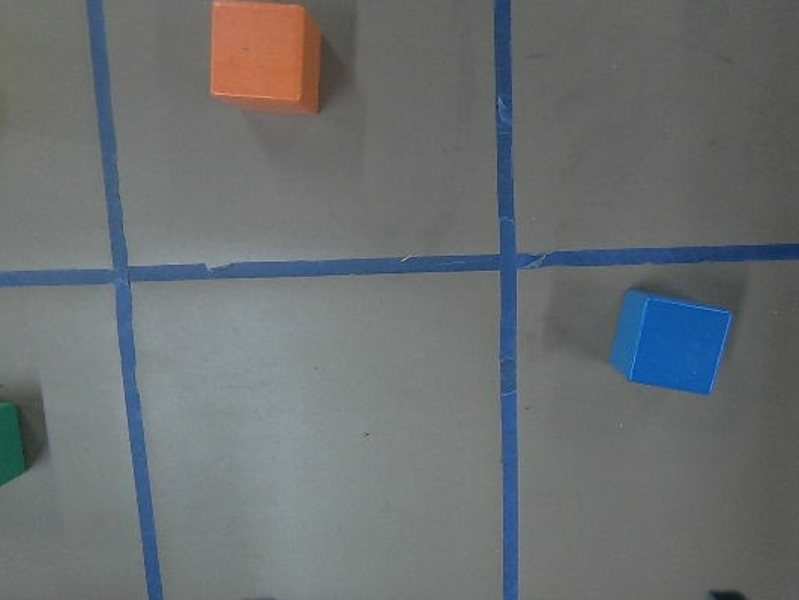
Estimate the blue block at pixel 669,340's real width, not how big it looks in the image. 2.4 inches
